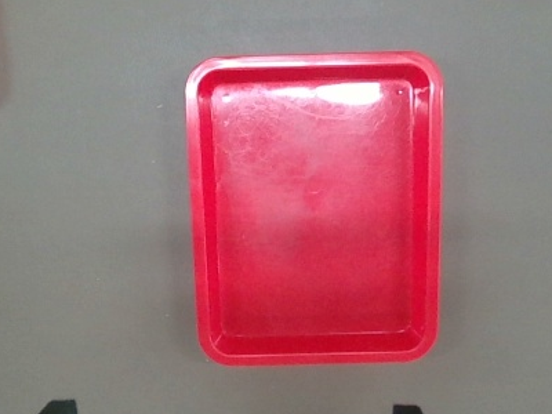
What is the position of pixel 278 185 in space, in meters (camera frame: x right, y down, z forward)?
(0.002, -0.023, 0.591)

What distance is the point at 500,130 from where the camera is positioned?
0.581m

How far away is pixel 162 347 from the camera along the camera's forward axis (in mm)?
619

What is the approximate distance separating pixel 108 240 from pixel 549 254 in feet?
1.637

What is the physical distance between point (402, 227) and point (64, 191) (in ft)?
1.245

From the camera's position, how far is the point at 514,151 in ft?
1.914

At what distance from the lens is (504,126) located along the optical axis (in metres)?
0.580

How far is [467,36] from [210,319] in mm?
410

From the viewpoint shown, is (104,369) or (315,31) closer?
(315,31)

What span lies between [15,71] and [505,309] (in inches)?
23.90

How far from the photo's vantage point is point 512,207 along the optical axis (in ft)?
1.942

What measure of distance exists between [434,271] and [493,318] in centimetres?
10.2

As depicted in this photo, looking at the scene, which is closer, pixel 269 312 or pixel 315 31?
pixel 315 31

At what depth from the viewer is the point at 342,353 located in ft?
1.926

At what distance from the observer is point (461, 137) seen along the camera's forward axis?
1.911 feet

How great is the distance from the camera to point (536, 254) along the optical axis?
1.964 feet

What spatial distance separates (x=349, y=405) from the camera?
62.6 centimetres

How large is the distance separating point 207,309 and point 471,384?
0.322 meters

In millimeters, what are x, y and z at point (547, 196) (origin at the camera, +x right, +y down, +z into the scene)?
(301, -11, 590)

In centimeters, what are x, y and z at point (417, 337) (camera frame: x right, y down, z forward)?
(15.8, 14.6, 59.2)
